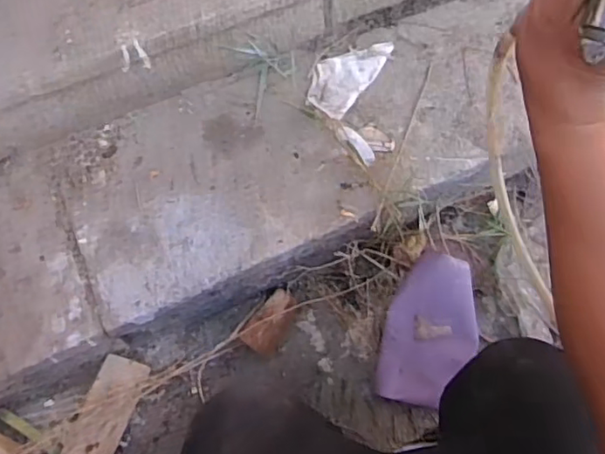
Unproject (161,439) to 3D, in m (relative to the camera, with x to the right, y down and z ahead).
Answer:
(-0.207, 0.312, 0.899)

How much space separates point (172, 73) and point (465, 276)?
1.765 feet

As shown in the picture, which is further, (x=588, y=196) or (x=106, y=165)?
(x=106, y=165)

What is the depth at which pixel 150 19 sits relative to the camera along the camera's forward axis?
0.840 m

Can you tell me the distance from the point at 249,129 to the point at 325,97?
0.418ft

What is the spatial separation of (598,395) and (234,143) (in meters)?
0.637

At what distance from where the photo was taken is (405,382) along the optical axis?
2.878 feet

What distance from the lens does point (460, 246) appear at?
3.128 ft

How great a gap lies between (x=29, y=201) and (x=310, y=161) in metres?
0.410

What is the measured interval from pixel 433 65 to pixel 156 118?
1.465ft

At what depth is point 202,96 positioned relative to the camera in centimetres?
95.4

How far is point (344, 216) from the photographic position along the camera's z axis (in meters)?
0.859

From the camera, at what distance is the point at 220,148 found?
916mm

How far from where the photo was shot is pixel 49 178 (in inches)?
35.90

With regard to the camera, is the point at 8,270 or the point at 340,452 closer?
the point at 340,452

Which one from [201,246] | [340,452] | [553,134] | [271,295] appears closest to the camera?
[553,134]

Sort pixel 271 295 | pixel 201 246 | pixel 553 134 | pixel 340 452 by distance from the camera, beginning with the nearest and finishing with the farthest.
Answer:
pixel 553 134
pixel 340 452
pixel 201 246
pixel 271 295

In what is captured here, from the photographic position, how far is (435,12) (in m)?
1.005

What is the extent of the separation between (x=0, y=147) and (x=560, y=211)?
0.779 meters

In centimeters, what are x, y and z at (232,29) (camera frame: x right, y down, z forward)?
(-10.1, -28.7, 88.2)

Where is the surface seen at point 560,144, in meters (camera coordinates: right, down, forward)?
(0.173, -0.055, 0.395)

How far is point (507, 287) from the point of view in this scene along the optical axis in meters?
0.928

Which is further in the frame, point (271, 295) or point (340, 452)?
point (271, 295)
